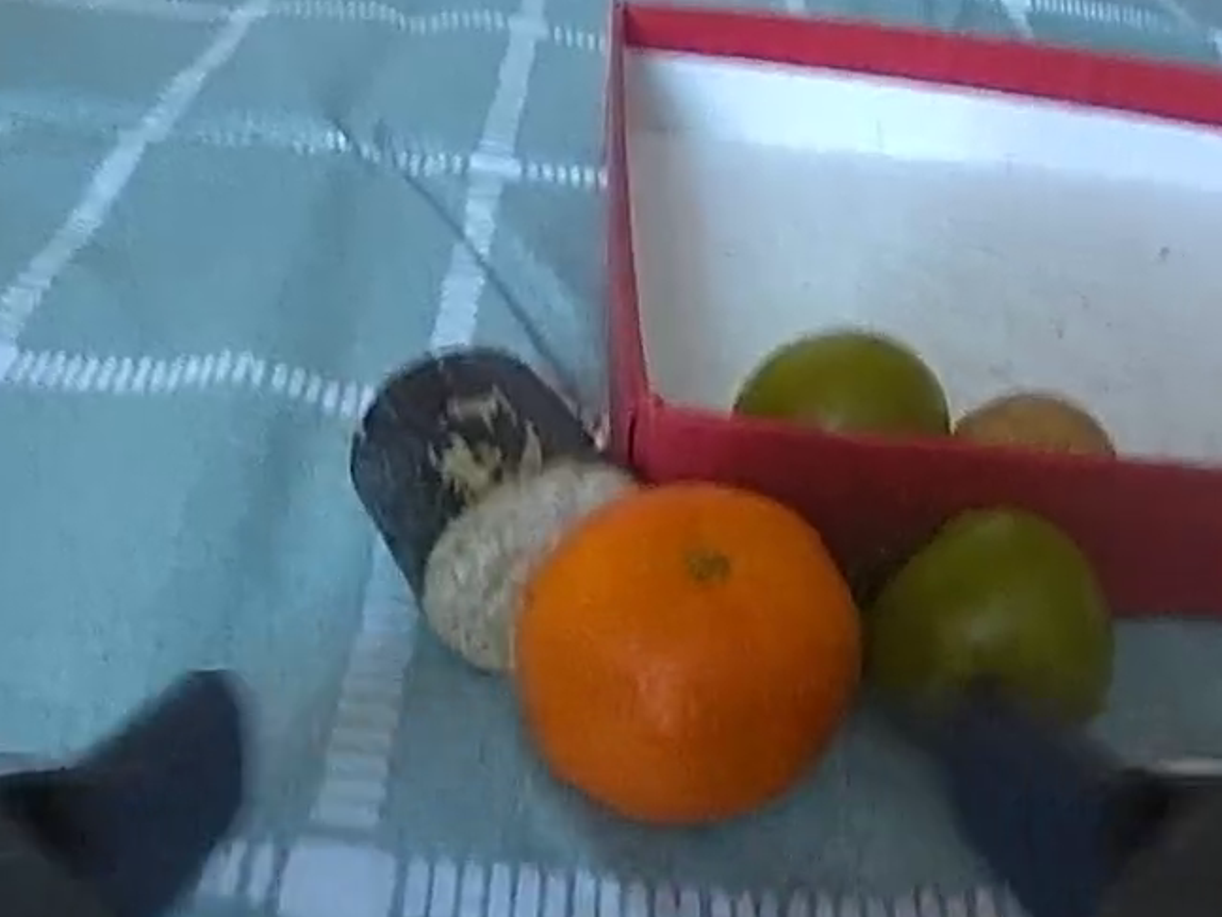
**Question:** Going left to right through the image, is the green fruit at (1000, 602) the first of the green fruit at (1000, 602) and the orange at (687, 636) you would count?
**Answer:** no

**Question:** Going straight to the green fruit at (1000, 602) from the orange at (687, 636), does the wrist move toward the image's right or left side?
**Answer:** right

